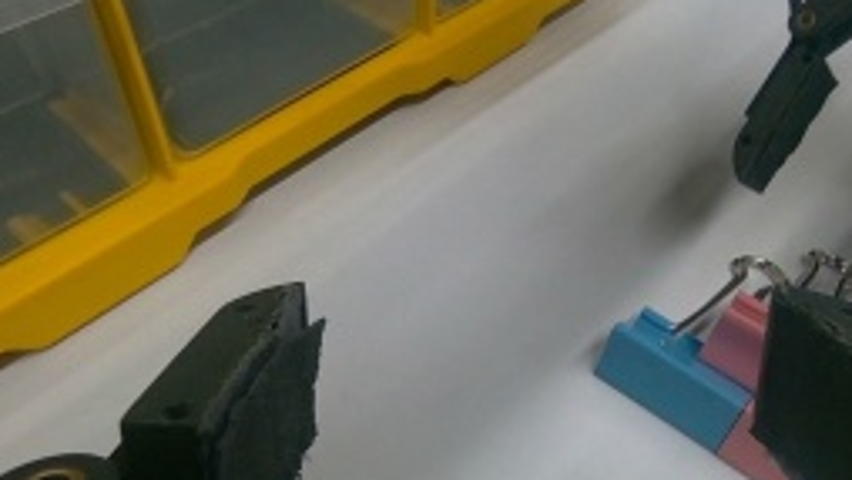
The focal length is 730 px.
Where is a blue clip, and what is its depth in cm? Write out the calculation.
Location: (652, 367)
Opposite edges: (611, 333), (737, 416)
Apparent size = sqrt((737 - 611)^2 + (416 - 333)^2) = 151 px
True size: about 4.0 cm
Distance from the camera = focal length * true size / apparent size = 730 * 4.0 / 151 = 19.3 cm
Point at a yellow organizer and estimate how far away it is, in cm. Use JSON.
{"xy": [65, 55], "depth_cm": 18.6}
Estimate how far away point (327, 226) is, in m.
0.256
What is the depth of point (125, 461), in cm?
6.9
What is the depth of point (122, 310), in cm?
22.8
